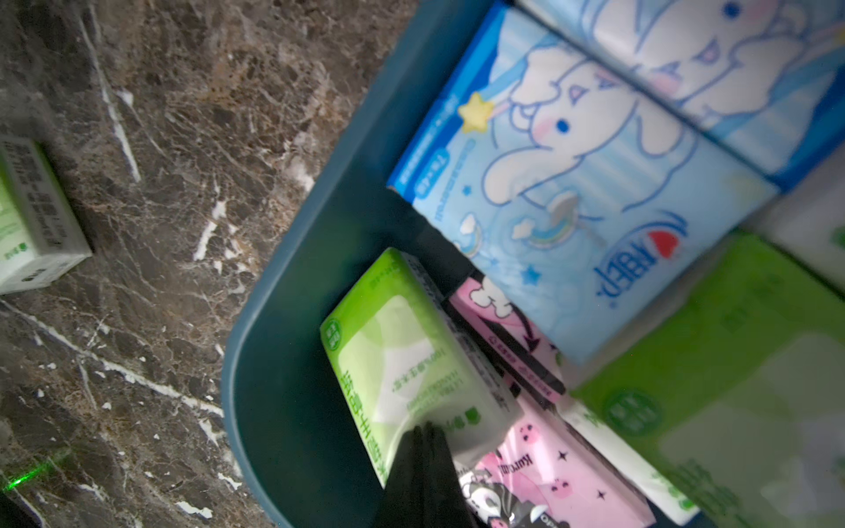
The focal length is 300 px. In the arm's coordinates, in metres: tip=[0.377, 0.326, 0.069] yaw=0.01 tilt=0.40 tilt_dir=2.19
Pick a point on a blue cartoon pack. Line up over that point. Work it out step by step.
Blue cartoon pack: at (579, 193)
Going straight down, the gripper lands at: (445, 364)
Offset right in the image ≈ 0.041 m
Offset up in the image ≈ 0.071 m
Image right, in the arm's axes = (cos(yaw), sin(yaw)) = (cos(0.01), sin(0.01)) = (1.000, 0.010)
Image up, in the arm's axes = (-sin(yaw), cos(yaw)) = (-0.010, 1.000)
Move = offset right × image right + offset up × image up = 0.041 × (1.000, 0.010) + 0.071 × (-0.010, 1.000) = (0.040, 0.071) m
Target = tip + move = (0.377, 0.326) + (0.040, 0.071) = (0.417, 0.397) m
Distance to move = √(0.040² + 0.071²) = 0.081 m
Lined up before moving (within 0.02 m)? 0.081 ≥ 0.02, so no
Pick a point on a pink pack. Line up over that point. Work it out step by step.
Pink pack: at (541, 482)
Going straight down, the gripper lands at: (445, 364)
Offset right in the image ≈ 0.040 m
Offset up in the image ≈ -0.019 m
Image right, in the arm's axes = (cos(yaw), sin(yaw)) = (cos(0.01), sin(0.01)) = (1.000, 0.010)
Image up, in the arm's axes = (-sin(yaw), cos(yaw)) = (-0.010, 1.000)
Move = offset right × image right + offset up × image up = 0.040 × (1.000, 0.010) + (-0.019) × (-0.010, 1.000) = (0.040, -0.019) m
Target = tip + move = (0.377, 0.326) + (0.040, -0.019) = (0.417, 0.307) m
Distance to move = √(0.040² + (-0.019)²) = 0.044 m
Lined up before moving (within 0.02 m)? 0.044 ≥ 0.02, so no
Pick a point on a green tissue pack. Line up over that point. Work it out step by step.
Green tissue pack: at (415, 372)
Going straight down, the gripper lands at: (445, 364)
Offset right in the image ≈ -0.003 m
Offset up in the image ≈ 0.019 m (measured in the arm's xy plane; from this camera angle, the point appears below the landing spot)
Image right, in the arm's axes = (cos(yaw), sin(yaw)) = (cos(0.01), sin(0.01)) = (1.000, 0.010)
Image up, in the arm's axes = (-sin(yaw), cos(yaw)) = (-0.010, 1.000)
Move = offset right × image right + offset up × image up = -0.003 × (1.000, 0.010) + 0.019 × (-0.010, 1.000) = (-0.003, 0.019) m
Target = tip + move = (0.377, 0.326) + (-0.003, 0.019) = (0.374, 0.345) m
Distance to move = √((-0.003)² + 0.019²) = 0.019 m
Lined up before moving (within 0.02 m)? 0.019 < 0.02, so yes
